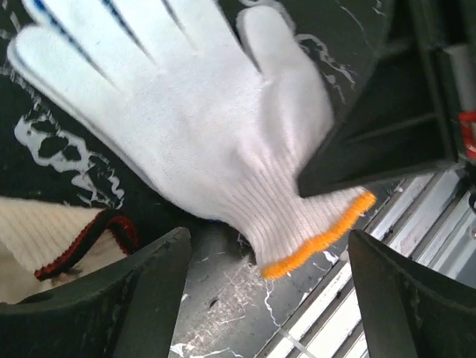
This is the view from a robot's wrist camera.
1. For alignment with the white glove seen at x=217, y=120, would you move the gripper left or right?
left
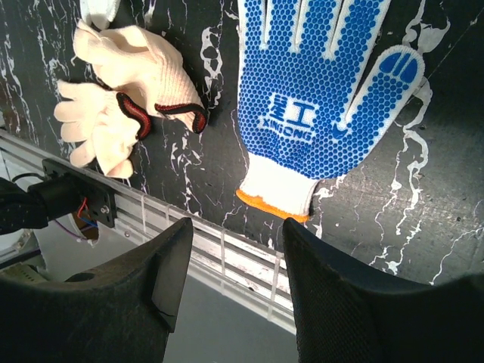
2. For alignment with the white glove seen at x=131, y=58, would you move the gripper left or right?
left
